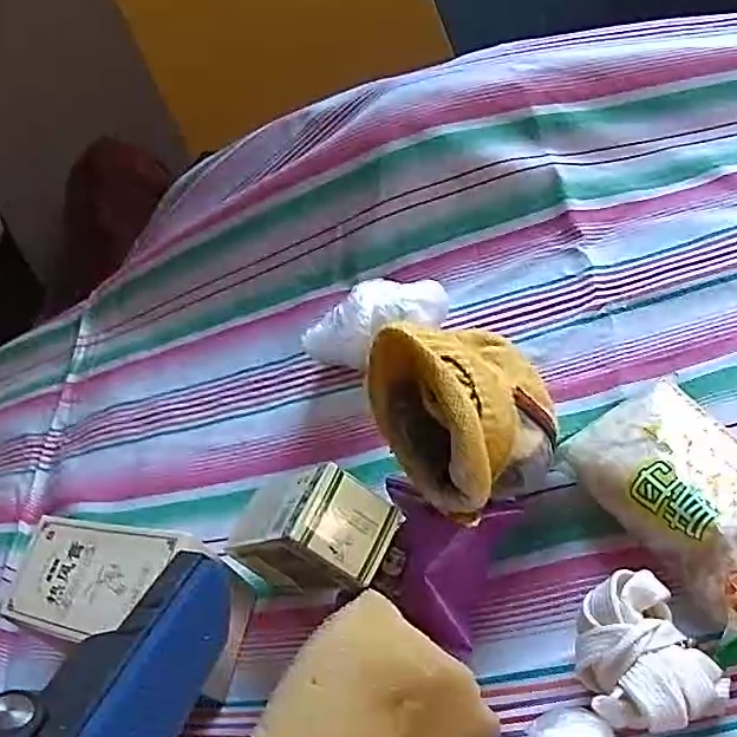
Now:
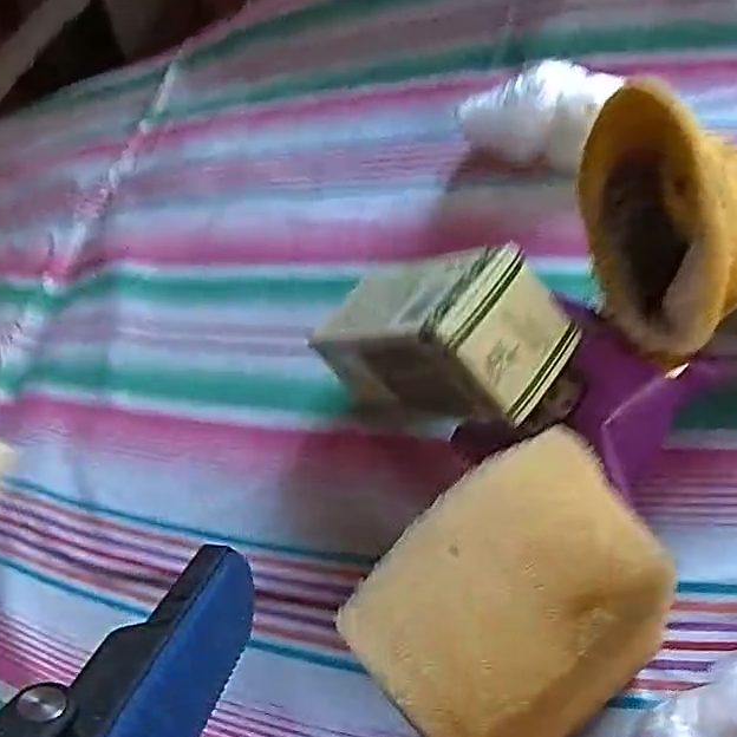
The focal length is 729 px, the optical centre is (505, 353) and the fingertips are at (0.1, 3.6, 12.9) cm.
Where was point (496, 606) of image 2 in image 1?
[345, 713]
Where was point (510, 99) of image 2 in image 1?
[338, 322]
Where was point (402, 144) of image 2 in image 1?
[271, 367]
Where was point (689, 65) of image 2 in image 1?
[486, 243]
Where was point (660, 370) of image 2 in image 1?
[463, 524]
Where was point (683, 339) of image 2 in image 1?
[469, 500]
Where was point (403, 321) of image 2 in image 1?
[273, 531]
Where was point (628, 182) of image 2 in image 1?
[402, 396]
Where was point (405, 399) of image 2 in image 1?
[299, 582]
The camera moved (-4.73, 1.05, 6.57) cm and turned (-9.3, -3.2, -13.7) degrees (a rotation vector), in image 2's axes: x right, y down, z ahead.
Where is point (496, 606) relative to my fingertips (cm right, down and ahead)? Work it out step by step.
In image 1: (345, 713)
Lens distortion: too large to triangulate
Estimated depth ≈ 11.5 cm
Right of the camera ≈ -0.1 cm
Down from the camera ≈ 4.2 cm
From the fingertips = (right, down, depth) - fingertips = (-0.1, 4.2, 11.5) - (0.1, 3.6, 12.9) = (-0.2, 0.6, -1.4) cm
Would closing now pinch that exact spot? yes
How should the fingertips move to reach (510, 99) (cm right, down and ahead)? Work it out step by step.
In image 1: (338, 322)
Lens distortion: small
With the camera's turn undone = (338, 322) rotated by (9.3, 3.2, 13.7) degrees = (403, 169)
Parallax in x = 403 - 510 = -107 px
Pixels from centre = 403 - 505 = -102 px
Depth = (focal length × move right - pixels from centre × move ahead) / parallax = (729 × (-4.73) - (-102) × 6.57) / (-107) = (-3448.17 - (-670.14)) / (-107) = -2778.03 / (-107) = 26.0 cm
Right of the camera ≈ 0.2 cm
Down from the camera ≈ -9.4 cm
From the fingertips = (right, down, depth) - fingertips = (0.2, -9.4, 26.0) - (0.1, 3.6, 12.9) = (0.1, -13.0, 13.1) cm
Would closing now pinch that exact spot? no
